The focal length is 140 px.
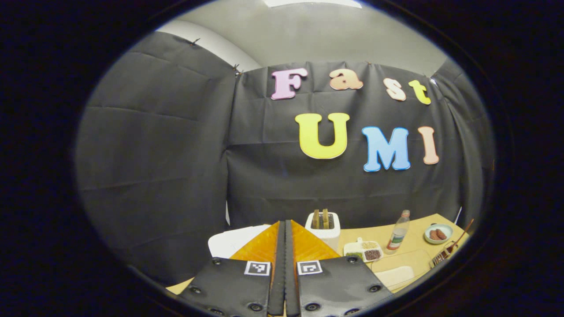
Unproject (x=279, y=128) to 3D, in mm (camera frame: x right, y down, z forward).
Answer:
(-30, -247, 931)

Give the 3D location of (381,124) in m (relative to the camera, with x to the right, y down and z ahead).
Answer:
(0.613, -0.254, 0.701)

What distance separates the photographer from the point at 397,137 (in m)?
0.660

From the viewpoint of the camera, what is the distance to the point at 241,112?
1.057 metres

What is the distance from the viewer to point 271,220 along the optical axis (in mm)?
905

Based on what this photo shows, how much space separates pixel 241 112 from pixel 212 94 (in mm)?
306

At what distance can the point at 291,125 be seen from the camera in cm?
90.6

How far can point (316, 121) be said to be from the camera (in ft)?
2.811

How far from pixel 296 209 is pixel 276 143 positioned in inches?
19.99

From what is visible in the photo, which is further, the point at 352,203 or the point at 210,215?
the point at 210,215

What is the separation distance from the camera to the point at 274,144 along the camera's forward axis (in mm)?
931

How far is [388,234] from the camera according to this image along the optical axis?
0.504 metres

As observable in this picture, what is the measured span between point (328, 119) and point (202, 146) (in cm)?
87.2

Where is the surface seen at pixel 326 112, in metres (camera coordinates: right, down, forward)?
(0.275, -0.358, 0.839)

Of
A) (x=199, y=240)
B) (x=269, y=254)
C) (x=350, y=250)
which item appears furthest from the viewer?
(x=199, y=240)

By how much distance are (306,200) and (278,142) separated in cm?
45.8

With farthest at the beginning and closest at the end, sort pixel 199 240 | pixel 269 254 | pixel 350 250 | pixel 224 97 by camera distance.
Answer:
pixel 224 97
pixel 199 240
pixel 350 250
pixel 269 254

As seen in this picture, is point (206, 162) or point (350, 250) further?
point (206, 162)

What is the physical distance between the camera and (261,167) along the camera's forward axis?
3.113 feet

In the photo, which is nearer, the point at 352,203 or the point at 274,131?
the point at 352,203

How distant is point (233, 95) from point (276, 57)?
2245 millimetres

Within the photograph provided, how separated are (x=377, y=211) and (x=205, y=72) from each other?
169.3 cm

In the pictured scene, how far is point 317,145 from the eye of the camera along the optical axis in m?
0.840
